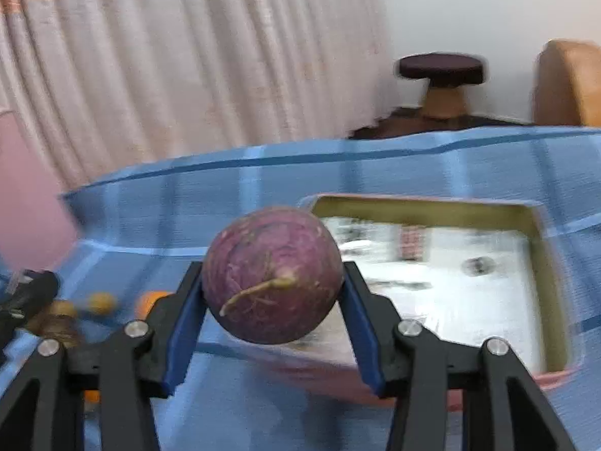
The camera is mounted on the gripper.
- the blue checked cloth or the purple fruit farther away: the blue checked cloth
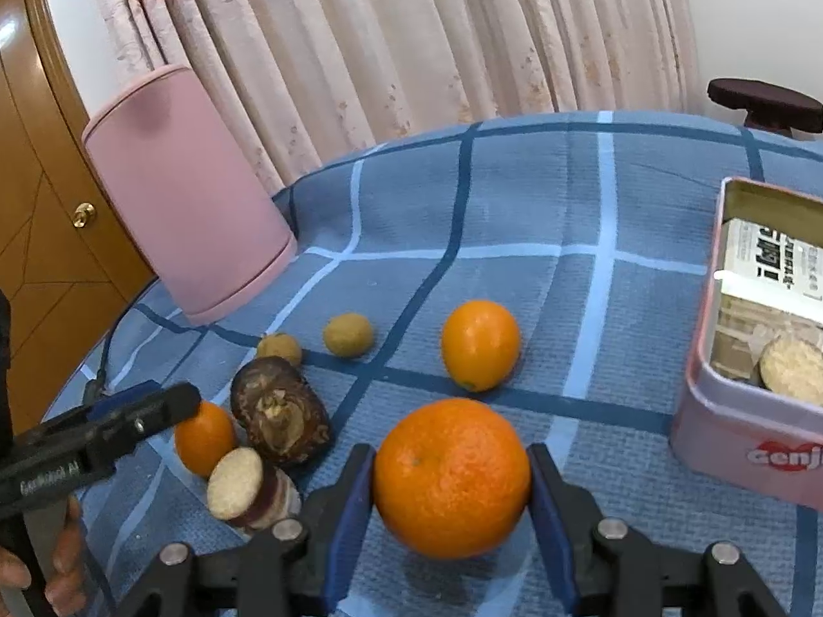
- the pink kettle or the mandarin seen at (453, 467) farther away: the pink kettle
